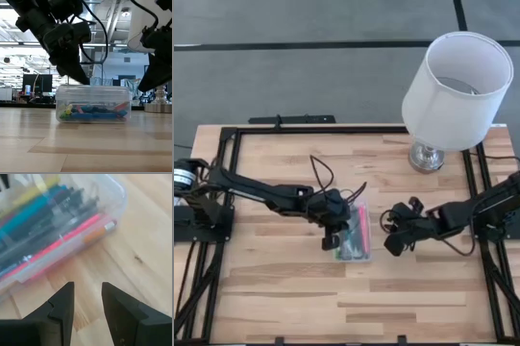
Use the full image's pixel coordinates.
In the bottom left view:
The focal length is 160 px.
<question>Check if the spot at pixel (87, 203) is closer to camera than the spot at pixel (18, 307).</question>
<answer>Nope.</answer>
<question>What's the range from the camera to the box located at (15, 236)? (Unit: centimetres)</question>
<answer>18.6 centimeters.</answer>
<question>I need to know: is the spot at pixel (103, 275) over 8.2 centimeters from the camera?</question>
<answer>Yep.</answer>
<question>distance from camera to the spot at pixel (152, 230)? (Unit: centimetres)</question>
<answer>20.2 centimeters.</answer>
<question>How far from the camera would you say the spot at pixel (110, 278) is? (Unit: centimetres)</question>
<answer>17.8 centimeters.</answer>
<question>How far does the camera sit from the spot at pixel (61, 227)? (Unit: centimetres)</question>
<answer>19.7 centimeters.</answer>
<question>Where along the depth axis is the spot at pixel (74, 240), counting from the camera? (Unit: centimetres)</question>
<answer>18.0 centimeters.</answer>
